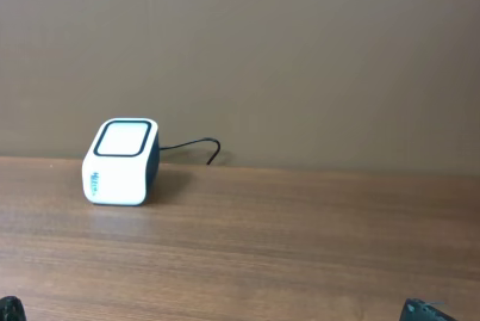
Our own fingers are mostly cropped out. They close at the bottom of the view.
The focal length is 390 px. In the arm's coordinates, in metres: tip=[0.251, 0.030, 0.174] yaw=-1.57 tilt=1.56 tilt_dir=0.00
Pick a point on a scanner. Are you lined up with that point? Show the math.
Scanner: pixel (123, 160)
Going straight down, the gripper lands: below the image
Error right in the image ~ -0.124 m
Error up in the image ~ 0.401 m
Image right, in the arm's axes = (cos(yaw), sin(yaw)) = (cos(-1.57), sin(-1.57)) = (0.001, -1.000)
Image up, in the arm's axes = (-sin(yaw), cos(yaw)) = (1.000, 0.001)
Move = error right * image right + error up * image up = -0.124 * (0.001, -1.000) + 0.401 * (1.000, 0.001) = (0.401, 0.124) m
Target = tip + move = (0.251, 0.030) + (0.401, 0.124) = (0.652, 0.154) m
Length of the move = sqrt(0.401**2 + 0.124**2) = 0.420 m
Lined up (within 0.02 m)? 0.420 >= 0.02, so no
